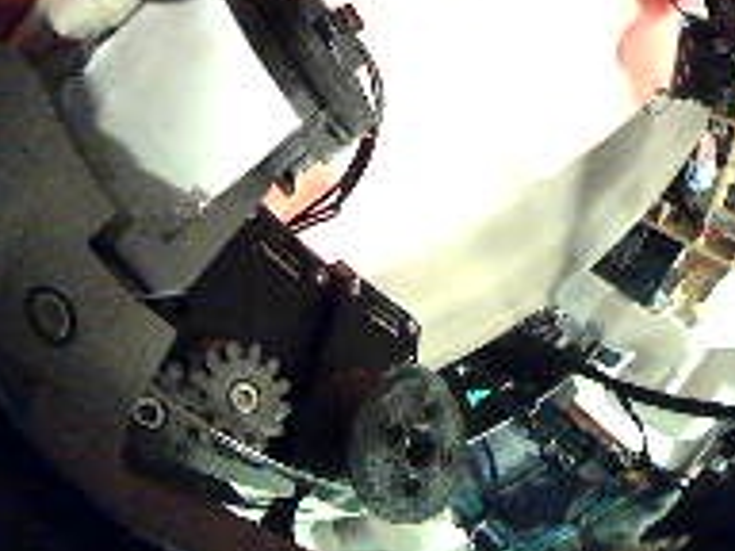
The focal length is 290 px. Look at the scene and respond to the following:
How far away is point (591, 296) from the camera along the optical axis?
1.537 ft

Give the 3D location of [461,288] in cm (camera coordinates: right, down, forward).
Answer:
(8.5, 1.6, 28.3)

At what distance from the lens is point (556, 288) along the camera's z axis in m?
0.392

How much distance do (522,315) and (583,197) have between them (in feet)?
0.611

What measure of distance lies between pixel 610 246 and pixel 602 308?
114 millimetres

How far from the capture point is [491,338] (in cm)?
40.1

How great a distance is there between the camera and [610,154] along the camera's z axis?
242 millimetres

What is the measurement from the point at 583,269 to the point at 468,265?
271 mm

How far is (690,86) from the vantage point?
0.111m

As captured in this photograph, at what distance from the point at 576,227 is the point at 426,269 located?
0.207 meters

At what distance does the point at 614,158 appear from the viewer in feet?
0.823

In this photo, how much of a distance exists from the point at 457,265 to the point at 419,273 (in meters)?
0.037

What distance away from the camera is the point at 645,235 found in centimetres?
170.1

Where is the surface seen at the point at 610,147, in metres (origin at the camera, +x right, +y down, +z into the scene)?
(0.268, -0.106, 0.234)

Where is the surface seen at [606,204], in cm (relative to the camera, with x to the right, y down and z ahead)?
(30.7, -5.4, 30.7)

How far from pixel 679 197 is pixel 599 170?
64.53 inches

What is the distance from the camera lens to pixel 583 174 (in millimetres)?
242

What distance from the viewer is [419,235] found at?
18.1 cm
